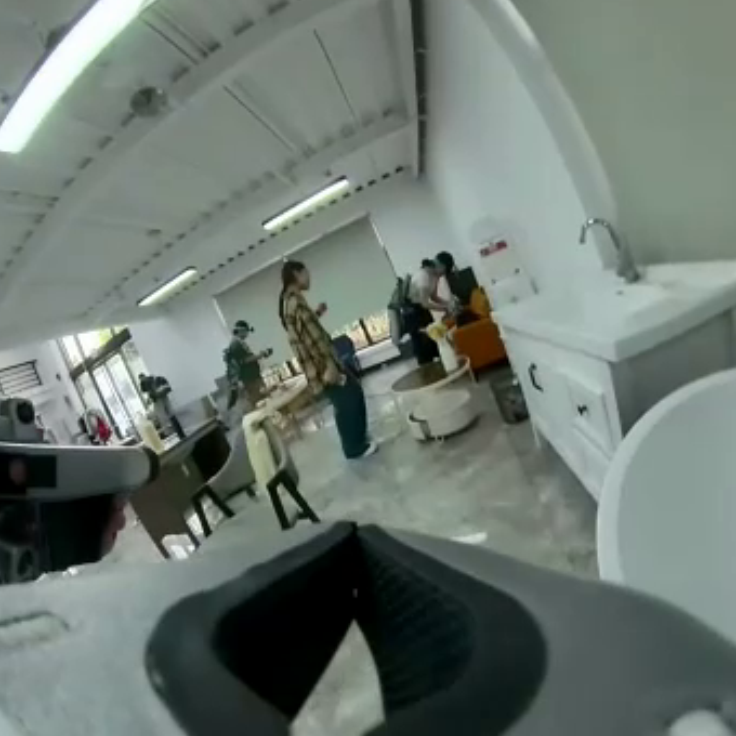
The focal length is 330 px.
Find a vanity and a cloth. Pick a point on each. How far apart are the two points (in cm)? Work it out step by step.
Vanity: at (598, 356), depth ≈ 66.5 cm
Cloth: at (310, 343), depth ≈ 241.4 cm
Gap in the image plane ≈ 87.4 cm
Depth gap = 241.4 - 66.5 = 174.9 cm
Straight-line distance = sqrt(gap in the image plane^2 + depth gap^2) = sqrt(87.4^2 + 174.9^2) = 195.5 cm
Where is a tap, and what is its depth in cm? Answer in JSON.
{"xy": [628, 269], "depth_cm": 96.9}
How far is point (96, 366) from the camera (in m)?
4.40
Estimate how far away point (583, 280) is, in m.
1.47
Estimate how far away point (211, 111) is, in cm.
208.5
